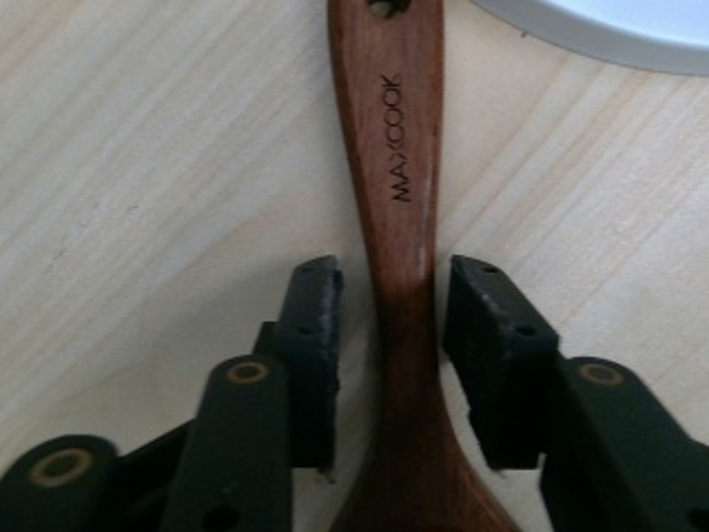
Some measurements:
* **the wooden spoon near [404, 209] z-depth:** 8.8 centimetres
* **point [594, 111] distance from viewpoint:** 10.8 centimetres
